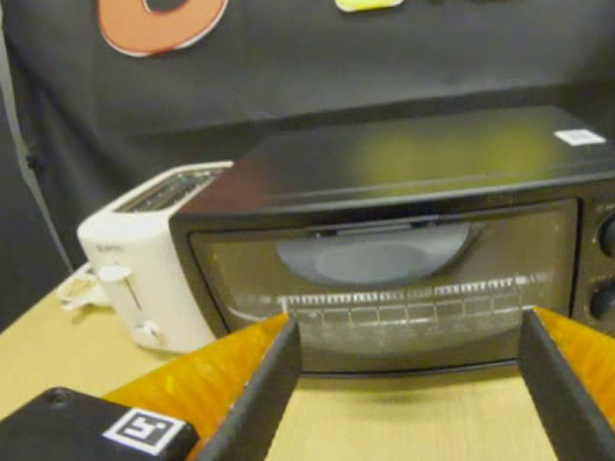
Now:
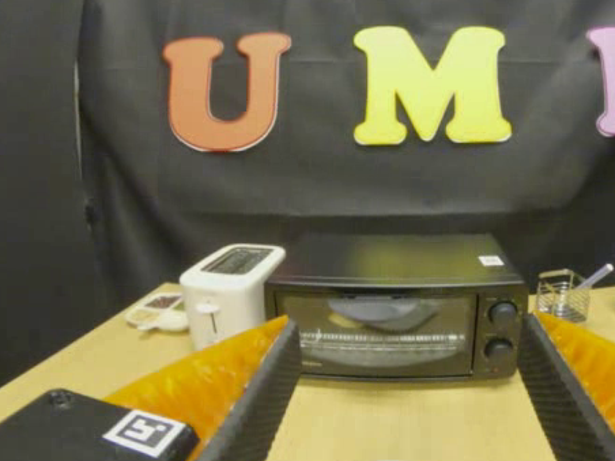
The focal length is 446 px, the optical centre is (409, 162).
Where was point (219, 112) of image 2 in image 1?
[157, 2]
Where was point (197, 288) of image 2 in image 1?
[97, 242]
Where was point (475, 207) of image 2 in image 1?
[514, 81]
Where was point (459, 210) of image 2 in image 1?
[492, 86]
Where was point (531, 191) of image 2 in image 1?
[585, 55]
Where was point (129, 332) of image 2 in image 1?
[61, 313]
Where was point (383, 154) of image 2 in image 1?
[378, 21]
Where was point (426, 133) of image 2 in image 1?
out of view
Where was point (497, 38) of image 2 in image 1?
out of view
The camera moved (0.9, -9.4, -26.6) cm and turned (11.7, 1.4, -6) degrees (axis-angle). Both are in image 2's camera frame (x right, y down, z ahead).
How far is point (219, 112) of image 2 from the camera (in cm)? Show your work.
In image 1: (157, 2)
Lens distortion: too large to triangulate
Estimated depth ~ 97.3 cm
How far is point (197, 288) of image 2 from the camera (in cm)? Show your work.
In image 1: (97, 242)
Lens distortion: too large to triangulate
Estimated depth ~ 55.0 cm
